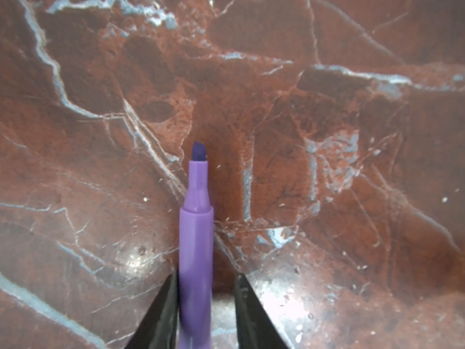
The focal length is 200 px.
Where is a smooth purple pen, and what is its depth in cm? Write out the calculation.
Pixel: (196, 211)
Endpoints: (179, 245), (213, 246)
Size in pixels = sqrt((213 - 179)**2 + (246 - 245)**2) = 34 px
Real size ~ 1.5 cm
Depth = focal length * real size / size in pixels = 200 * 1.5 / 34 = 8.8 cm
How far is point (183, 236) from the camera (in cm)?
8.5
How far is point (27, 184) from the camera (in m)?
0.093
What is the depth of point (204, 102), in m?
0.087
